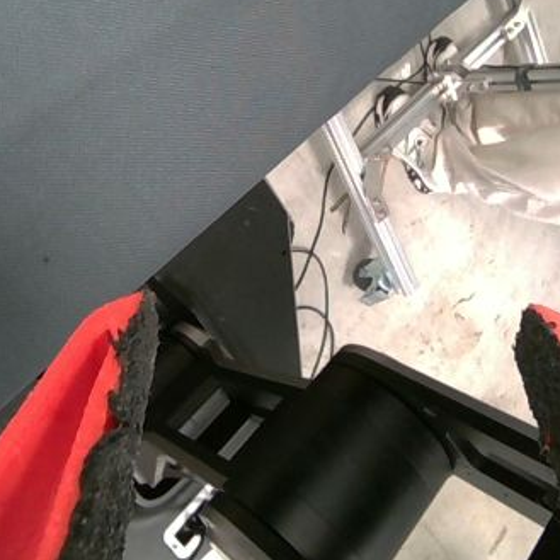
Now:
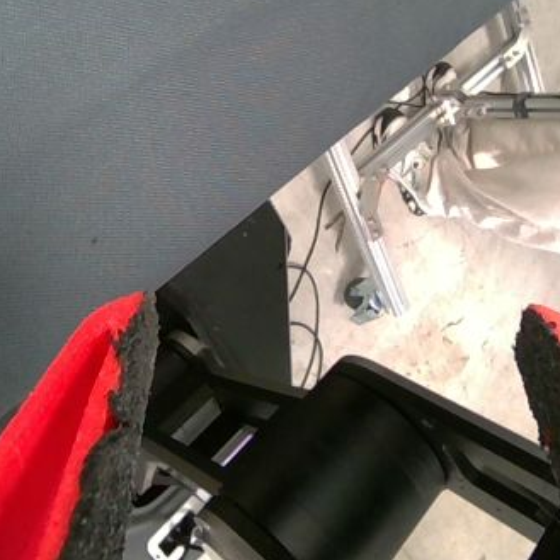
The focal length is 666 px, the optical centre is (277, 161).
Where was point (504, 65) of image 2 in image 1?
[506, 37]
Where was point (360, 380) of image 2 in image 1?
[360, 369]
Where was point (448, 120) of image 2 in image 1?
[450, 95]
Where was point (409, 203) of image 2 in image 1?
[414, 181]
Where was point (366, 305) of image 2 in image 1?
[375, 286]
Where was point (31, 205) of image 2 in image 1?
out of view
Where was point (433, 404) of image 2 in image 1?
[435, 392]
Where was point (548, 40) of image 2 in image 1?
[550, 8]
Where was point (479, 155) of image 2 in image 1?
[483, 130]
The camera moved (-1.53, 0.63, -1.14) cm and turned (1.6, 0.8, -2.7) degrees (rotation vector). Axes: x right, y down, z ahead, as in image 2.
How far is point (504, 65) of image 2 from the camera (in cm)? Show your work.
Same point in image 1: (506, 37)
Lens distortion: small
Corrected for the turn = (506, 37) rotated by (-1.6, -0.8, 2.7) degrees = (500, 67)
Disparity in x = 500 - 504 = -4 px, too small to triangulate
Estimated depth: about 170.6 cm
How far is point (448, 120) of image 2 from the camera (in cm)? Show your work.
Same point in image 1: (450, 95)
Lens distortion: small
Corrected for the turn = (450, 95) rotated by (-1.6, -0.8, 2.7) degrees = (442, 122)
Disparity in x = 442 - 448 = -6 px, too small to triangulate
Estimated depth: about 151.8 cm
